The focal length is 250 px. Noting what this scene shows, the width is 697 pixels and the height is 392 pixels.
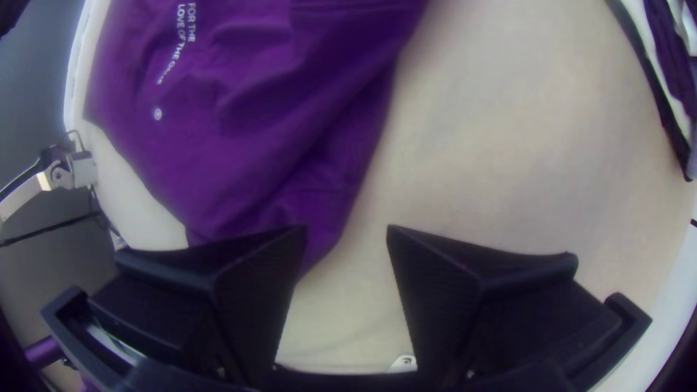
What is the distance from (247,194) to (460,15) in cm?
15.5

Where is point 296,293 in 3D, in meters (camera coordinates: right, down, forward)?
(-0.042, 0.101, 0.177)

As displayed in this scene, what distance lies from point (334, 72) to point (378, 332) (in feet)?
0.601

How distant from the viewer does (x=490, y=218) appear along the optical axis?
0.127 meters

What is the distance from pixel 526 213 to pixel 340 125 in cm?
12.0

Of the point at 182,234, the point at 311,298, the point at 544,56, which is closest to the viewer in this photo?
the point at 544,56

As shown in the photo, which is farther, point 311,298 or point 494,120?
point 311,298

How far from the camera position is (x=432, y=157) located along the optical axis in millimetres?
132

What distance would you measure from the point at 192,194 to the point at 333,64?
0.367 feet

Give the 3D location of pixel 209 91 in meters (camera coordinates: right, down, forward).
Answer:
(-0.091, -0.049, 0.140)

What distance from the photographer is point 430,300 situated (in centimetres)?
6.6

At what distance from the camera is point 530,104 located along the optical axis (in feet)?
0.360

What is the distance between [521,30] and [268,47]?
15.4 centimetres

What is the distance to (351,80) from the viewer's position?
11.3 centimetres

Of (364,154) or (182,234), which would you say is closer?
(364,154)

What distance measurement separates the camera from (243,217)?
128 millimetres

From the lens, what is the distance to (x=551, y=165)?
0.111 m

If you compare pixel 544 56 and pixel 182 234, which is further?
pixel 182 234

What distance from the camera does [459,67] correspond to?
4.69 inches

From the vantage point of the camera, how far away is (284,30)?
0.427ft

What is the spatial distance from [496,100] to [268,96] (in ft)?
0.396

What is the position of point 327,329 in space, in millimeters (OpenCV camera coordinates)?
(-18, 135, 175)

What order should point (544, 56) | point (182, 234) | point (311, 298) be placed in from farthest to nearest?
point (182, 234) > point (311, 298) > point (544, 56)
